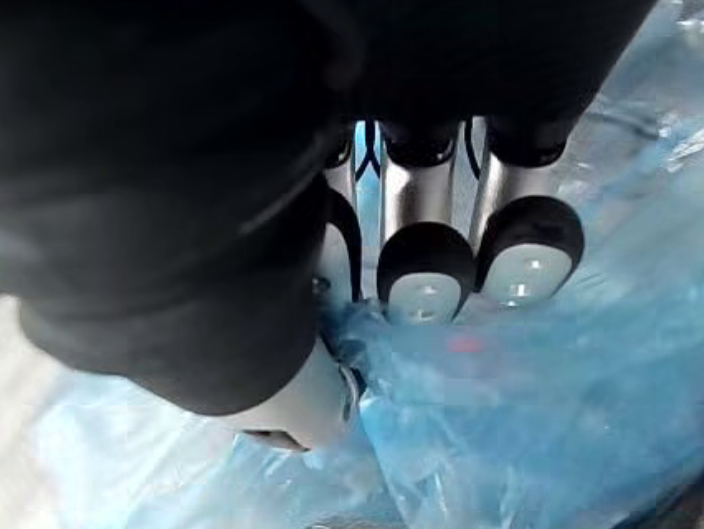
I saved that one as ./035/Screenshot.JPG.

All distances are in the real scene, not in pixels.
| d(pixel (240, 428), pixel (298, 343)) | 0.03 m |
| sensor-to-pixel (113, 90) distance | 0.05 m |
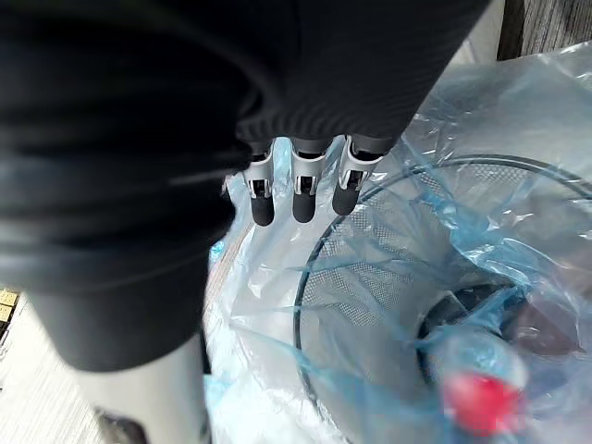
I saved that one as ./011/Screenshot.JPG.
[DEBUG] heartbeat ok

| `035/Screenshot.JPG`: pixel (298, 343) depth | 0.08 m |
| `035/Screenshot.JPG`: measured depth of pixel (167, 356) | 0.07 m |
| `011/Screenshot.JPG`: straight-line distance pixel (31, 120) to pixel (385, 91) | 0.08 m |
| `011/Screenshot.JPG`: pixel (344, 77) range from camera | 0.07 m |
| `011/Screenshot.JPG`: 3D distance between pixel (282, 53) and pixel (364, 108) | 0.03 m |
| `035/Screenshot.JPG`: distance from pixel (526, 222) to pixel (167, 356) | 0.07 m |
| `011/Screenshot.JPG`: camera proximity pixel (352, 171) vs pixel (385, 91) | Pixel (385, 91) |
